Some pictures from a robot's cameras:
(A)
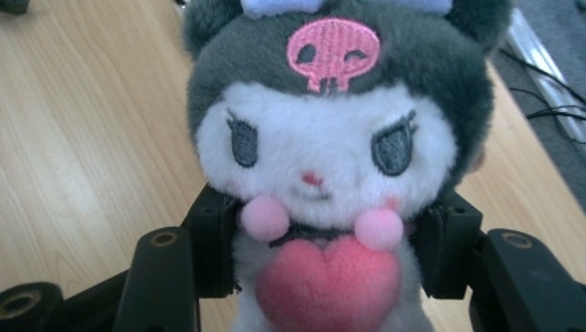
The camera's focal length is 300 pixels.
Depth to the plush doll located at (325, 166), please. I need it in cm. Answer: 6.8 centimetres
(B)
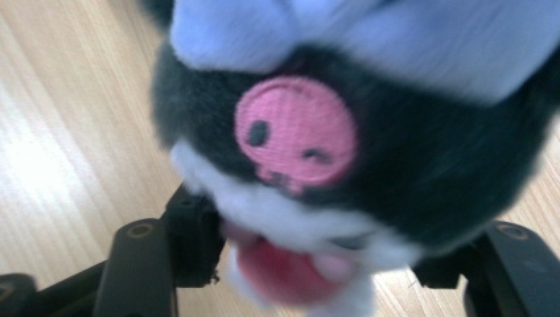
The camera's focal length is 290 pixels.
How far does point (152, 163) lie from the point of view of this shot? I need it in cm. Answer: 20.1 centimetres
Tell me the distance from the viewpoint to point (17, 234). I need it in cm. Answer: 19.1 centimetres
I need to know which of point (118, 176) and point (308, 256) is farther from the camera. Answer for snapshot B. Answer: point (118, 176)
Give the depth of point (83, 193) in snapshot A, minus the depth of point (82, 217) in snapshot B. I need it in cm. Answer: 10.3 centimetres
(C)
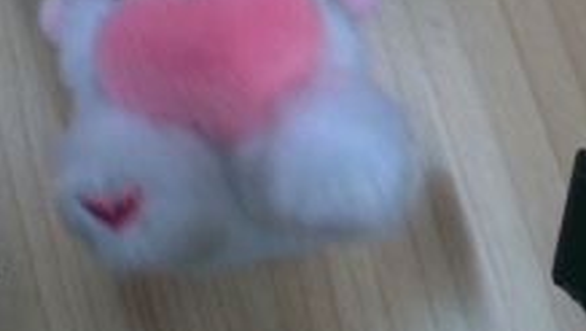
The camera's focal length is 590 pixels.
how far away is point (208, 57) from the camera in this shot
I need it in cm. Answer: 8.5 centimetres
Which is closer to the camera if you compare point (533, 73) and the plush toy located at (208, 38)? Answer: the plush toy located at (208, 38)
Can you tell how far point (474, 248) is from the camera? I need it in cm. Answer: 12.8 centimetres
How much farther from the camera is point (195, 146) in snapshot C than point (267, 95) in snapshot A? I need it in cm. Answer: 2.1 centimetres
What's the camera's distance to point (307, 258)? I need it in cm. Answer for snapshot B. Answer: 6.9 centimetres
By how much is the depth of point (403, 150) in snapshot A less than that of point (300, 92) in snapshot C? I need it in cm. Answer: 2.2 centimetres
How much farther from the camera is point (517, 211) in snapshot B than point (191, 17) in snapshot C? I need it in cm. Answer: 14.0 centimetres
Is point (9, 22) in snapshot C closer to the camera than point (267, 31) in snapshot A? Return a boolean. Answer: false
